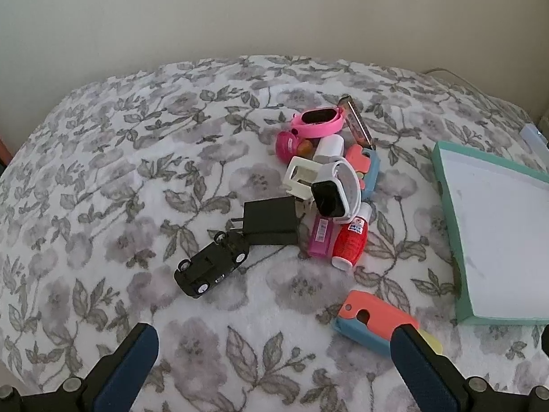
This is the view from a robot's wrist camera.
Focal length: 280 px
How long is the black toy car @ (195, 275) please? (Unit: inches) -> 2.9in
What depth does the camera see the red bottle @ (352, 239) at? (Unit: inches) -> 9.9in
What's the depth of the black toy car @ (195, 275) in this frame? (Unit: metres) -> 0.235m
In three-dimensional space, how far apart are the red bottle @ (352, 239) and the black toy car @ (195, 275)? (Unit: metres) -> 0.146m
